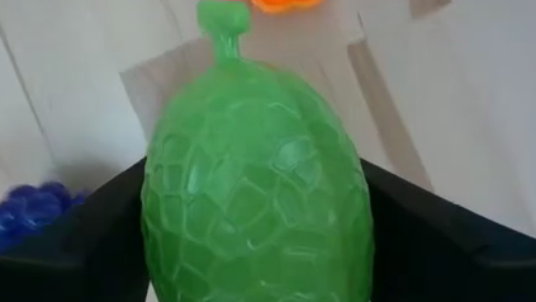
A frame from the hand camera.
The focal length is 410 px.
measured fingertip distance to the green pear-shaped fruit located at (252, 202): 4.0 centimeters
